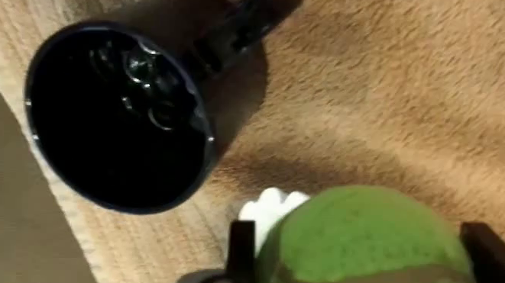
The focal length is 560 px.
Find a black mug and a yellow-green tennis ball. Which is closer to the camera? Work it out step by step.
Black mug: at (147, 77), depth ≈ 24.0 cm
Yellow-green tennis ball: at (365, 269), depth ≈ 14.2 cm
Compare the depths: 14.2 < 24.0
Answer: yellow-green tennis ball
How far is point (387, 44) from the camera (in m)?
0.272
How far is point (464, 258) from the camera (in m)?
0.150
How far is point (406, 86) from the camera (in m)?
0.278
